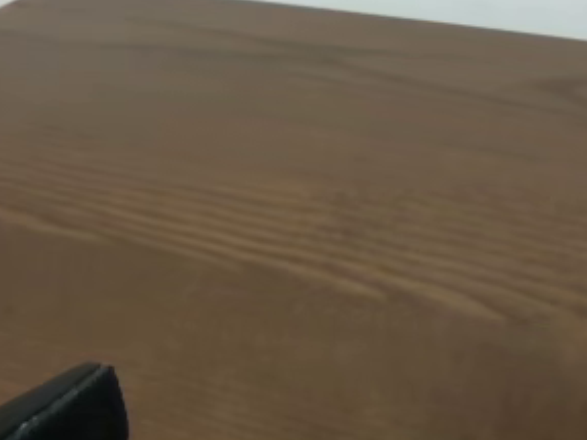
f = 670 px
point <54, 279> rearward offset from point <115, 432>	27.0 cm
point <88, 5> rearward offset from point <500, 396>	40.5 cm
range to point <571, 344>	29.8 cm
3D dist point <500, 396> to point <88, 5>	57.4 cm
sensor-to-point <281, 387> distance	30.3 cm
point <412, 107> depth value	48.4 cm
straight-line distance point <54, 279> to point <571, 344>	26.2 cm
